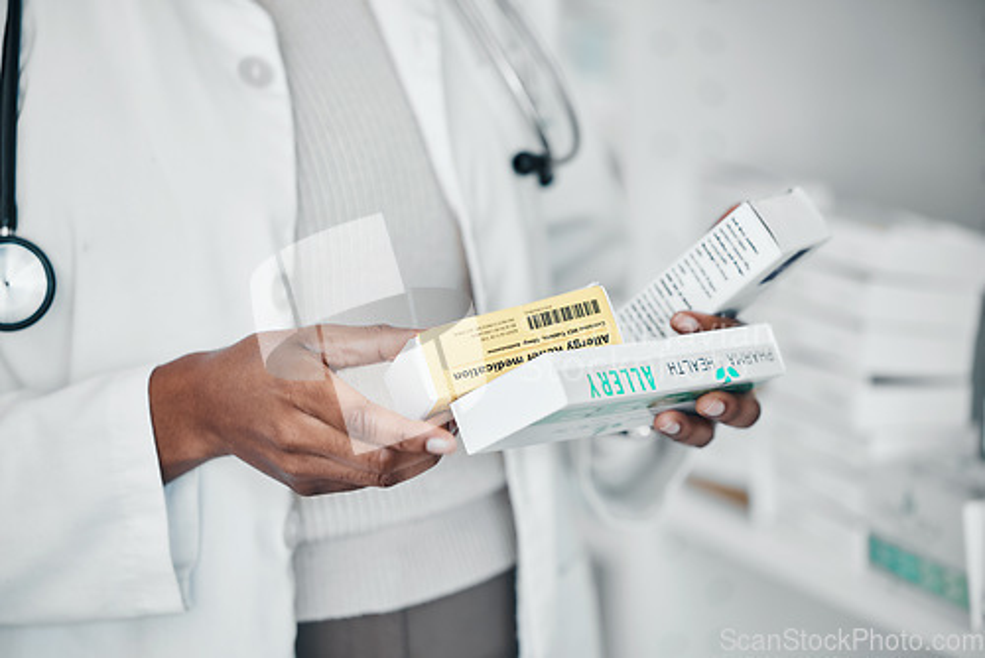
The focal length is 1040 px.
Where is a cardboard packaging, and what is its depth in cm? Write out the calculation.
Position in the image: (613, 389)
Edges: (459, 424), (779, 349)
Size in the image = sqrt((779 - 459)**2 + (424 - 349)**2) = 329 px
Actual size ~ 13.2 cm
Depth = focal length * actual size / size in the image = 1040 * 13.2 / 329 = 41.7 cm
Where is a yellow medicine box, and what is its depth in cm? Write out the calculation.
Position in the image: (495, 347)
Edges: (389, 387), (609, 304)
Size in the image = sqrt((609 - 389)**2 + (387 - 304)**2) = 235 px
Actual size ~ 9.7 cm
Depth = focal length * actual size / size in the image = 1040 * 9.7 / 235 = 42.9 cm
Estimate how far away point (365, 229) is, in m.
0.447
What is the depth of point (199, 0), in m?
0.523
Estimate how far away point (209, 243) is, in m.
0.489
